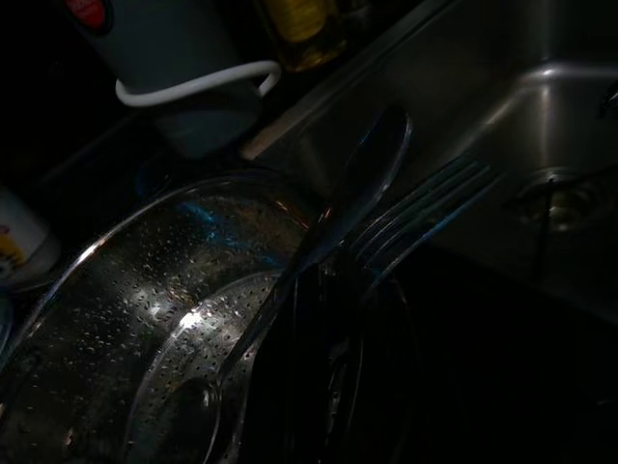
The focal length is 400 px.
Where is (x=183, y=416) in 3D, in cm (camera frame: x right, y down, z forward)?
(-5.6, 8.3, 17.3)

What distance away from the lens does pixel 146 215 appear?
19.1 centimetres

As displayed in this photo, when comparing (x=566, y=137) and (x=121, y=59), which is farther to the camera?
(x=566, y=137)

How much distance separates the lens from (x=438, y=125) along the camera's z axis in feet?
1.70

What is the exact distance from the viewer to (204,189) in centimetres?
18.4

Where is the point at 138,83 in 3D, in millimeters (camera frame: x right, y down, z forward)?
(-149, -125, 338)

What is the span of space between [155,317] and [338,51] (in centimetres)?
36.2

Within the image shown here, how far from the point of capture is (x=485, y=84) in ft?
1.79

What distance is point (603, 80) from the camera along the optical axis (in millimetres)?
526

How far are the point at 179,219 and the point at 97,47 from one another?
0.23m

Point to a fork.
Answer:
(425,208)

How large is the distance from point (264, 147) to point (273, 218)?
232mm

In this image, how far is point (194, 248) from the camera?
0.19 meters

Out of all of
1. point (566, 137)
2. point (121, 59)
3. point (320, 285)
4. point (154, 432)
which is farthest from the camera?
point (566, 137)

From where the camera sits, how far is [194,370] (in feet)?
0.61

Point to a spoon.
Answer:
(356,192)

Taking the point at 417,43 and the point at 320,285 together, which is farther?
the point at 417,43

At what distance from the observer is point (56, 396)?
0.17 meters

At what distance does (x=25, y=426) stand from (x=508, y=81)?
0.64 metres
